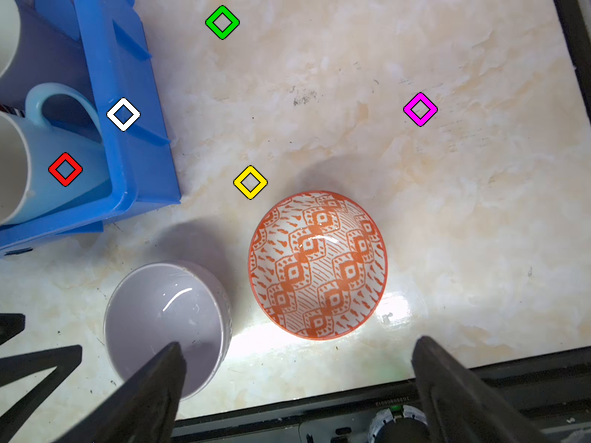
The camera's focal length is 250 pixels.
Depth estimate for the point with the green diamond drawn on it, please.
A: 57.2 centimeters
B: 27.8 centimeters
B
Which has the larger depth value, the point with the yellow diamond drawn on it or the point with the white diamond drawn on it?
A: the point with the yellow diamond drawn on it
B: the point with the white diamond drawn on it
A
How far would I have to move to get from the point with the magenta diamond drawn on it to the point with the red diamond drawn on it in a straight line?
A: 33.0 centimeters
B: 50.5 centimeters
A
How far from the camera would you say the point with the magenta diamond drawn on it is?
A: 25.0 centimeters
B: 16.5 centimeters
A
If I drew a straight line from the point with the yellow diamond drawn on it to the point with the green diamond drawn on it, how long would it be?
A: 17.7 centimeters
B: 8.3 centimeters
A
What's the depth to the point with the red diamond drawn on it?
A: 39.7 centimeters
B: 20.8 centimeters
B
